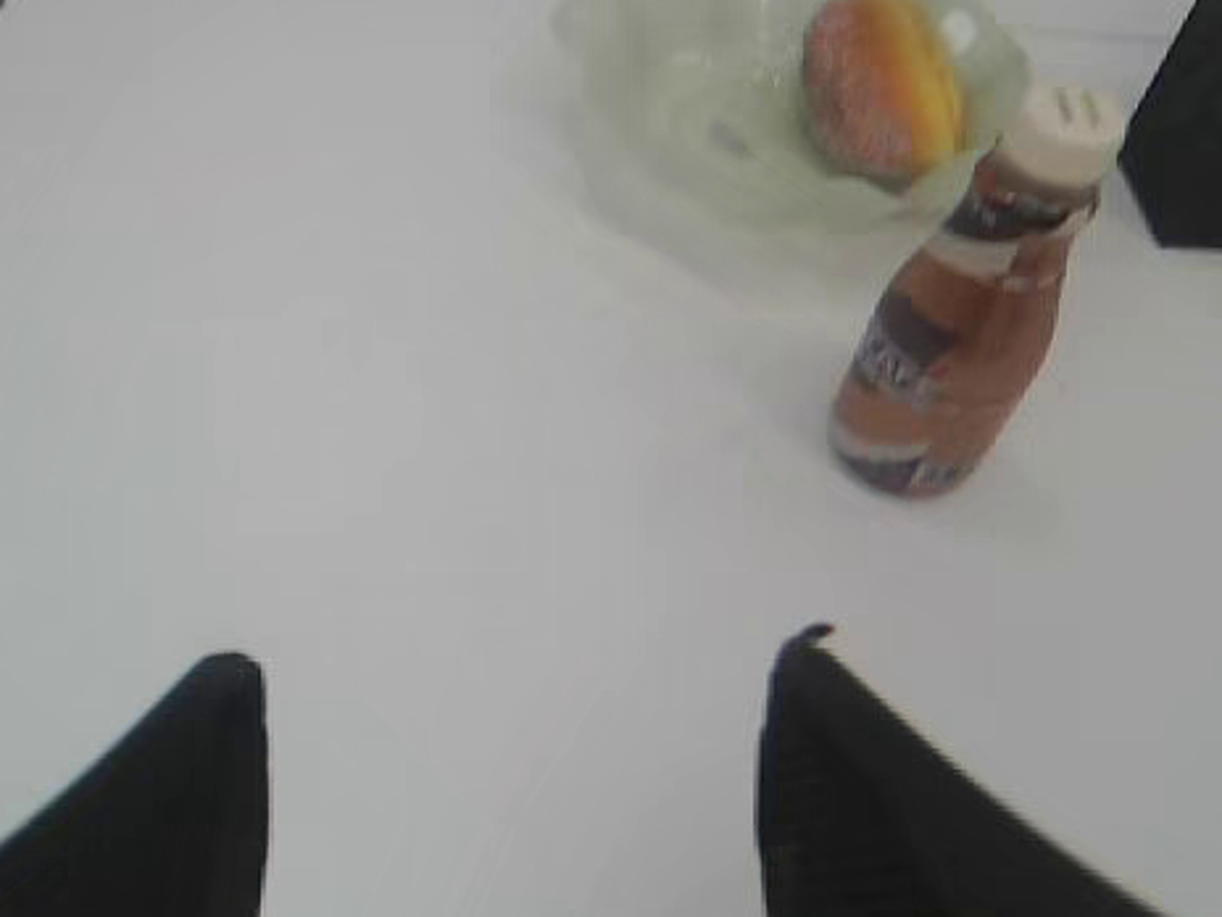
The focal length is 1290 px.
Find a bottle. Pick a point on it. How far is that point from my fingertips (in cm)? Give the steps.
Where the fingertips would meet: pixel (517, 744), depth ≈ 12.0 cm
Bottle: pixel (959, 328), depth ≈ 43.0 cm
Forward = object depth − fingertip depth = 43.0 − 12.0 = 31.0 cm
Right of the fingertips ≈ 15.2 cm
Down from the fingertips ≈ -5.6 cm
Straight-line distance = √(forward² + right² + down²) = √(31.0² + 15.2² + (-5.6)²) = 35.0 cm
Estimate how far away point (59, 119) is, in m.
0.60
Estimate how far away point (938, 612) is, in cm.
46.4
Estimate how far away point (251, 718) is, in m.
0.11
